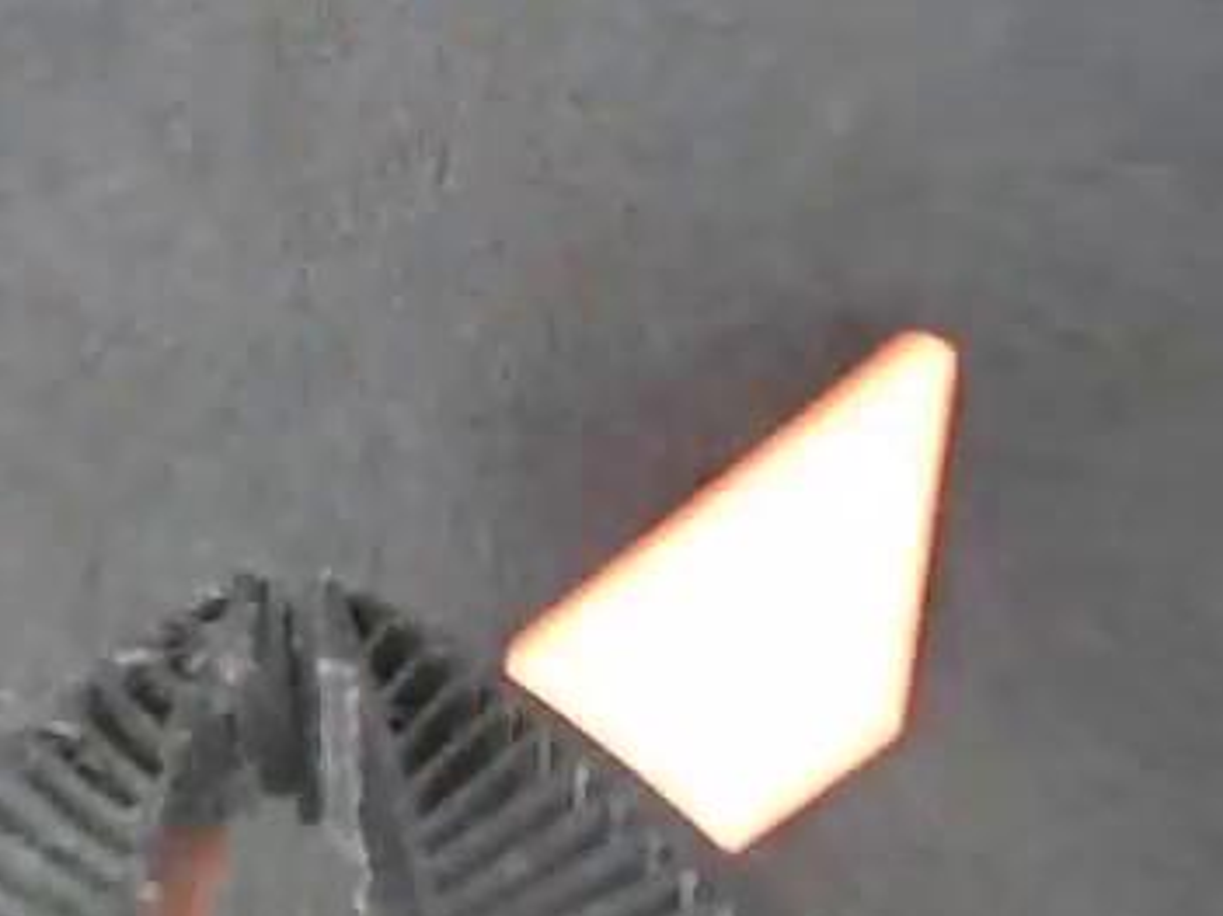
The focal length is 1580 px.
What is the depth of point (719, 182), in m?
0.147
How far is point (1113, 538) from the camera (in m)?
0.152
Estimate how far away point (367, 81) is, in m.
0.147
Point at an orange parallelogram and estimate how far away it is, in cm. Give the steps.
Position in the image: (764, 611)
Opposite edges: (711, 484), (900, 725)
Size in pixels = √((900 - 711)² + (725 - 484)²) = 306 px
Real size ≈ 3.1 cm
Distance from the camera = focal length · real size / size in pixels = 1580 · 3.1 / 306 = 16.0 cm
